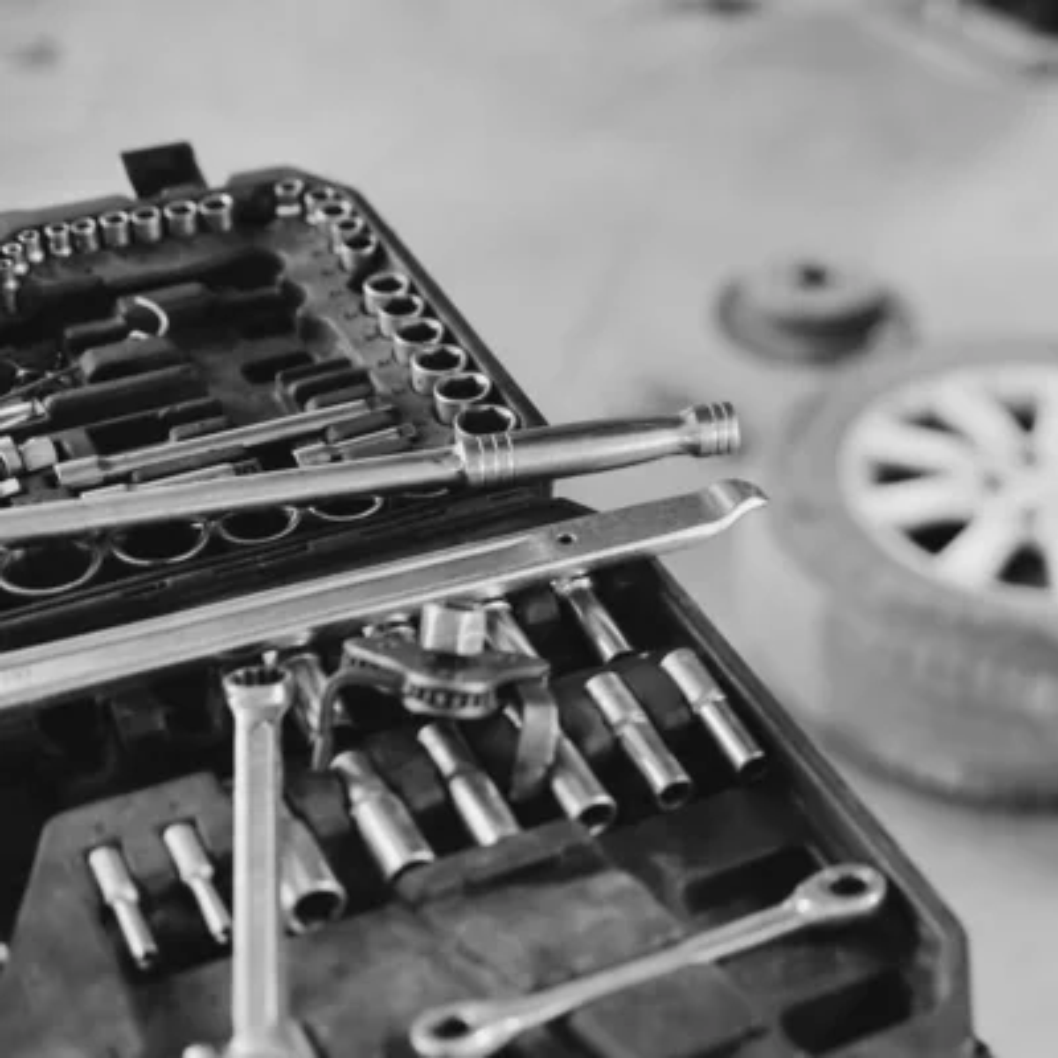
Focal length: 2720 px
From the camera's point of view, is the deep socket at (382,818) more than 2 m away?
no
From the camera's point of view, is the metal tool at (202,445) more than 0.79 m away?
yes
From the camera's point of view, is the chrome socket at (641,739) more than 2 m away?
no
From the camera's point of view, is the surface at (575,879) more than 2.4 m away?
no
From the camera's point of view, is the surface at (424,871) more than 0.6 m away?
yes
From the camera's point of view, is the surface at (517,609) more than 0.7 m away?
yes
